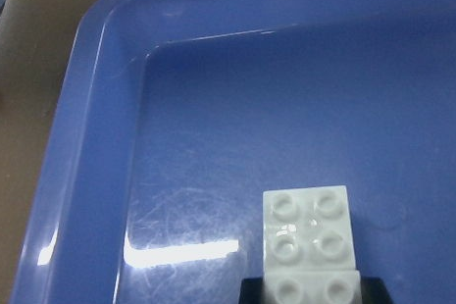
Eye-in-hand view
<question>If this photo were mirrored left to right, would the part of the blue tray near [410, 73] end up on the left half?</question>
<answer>Yes.</answer>
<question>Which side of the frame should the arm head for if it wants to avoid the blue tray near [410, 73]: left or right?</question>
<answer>Left.</answer>
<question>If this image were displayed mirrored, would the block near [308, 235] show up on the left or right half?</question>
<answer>Left.</answer>
